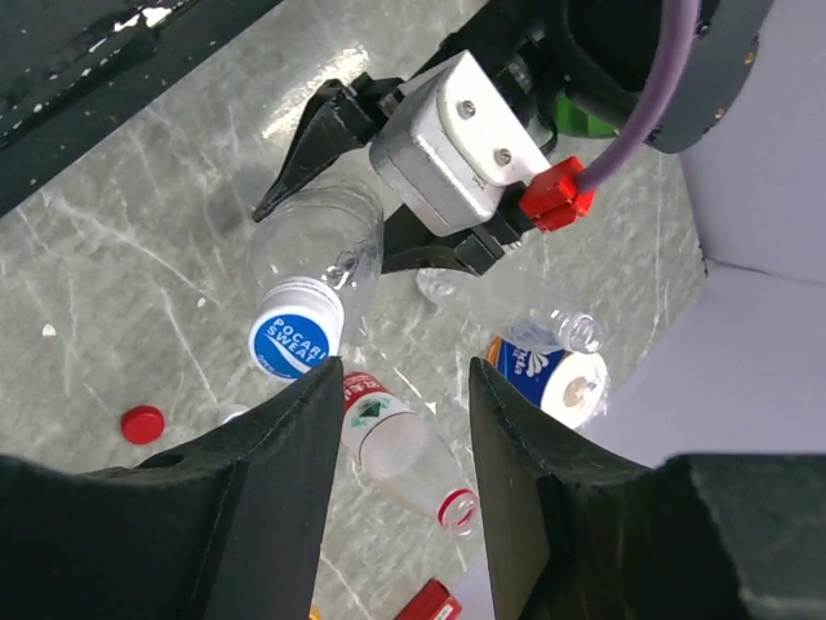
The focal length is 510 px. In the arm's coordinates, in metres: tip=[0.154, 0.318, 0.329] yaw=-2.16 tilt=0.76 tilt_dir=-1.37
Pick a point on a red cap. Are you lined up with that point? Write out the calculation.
Red cap: pixel (142, 423)
Going straight down, the gripper lands at: (344, 325)
Gap right in the image ≈ -0.068 m
Gap up in the image ≈ -0.166 m
Image right, in the arm's axes = (cos(yaw), sin(yaw)) = (cos(-2.16), sin(-2.16)) = (-0.556, -0.831)
Image up, in the arm's axes = (-sin(yaw), cos(yaw)) = (0.831, -0.556)
Move = gap right × image right + gap up × image up = -0.068 × (-0.556, -0.831) + (-0.166) × (0.831, -0.556) = (-0.100, 0.149) m
New position = tip + move = (0.154, 0.318) + (-0.100, 0.149) = (0.054, 0.467) m
Distance to move = √((-0.100)² + 0.149²) = 0.179 m
Lined up (within 0.02 m)? 0.179 ≥ 0.02, so no
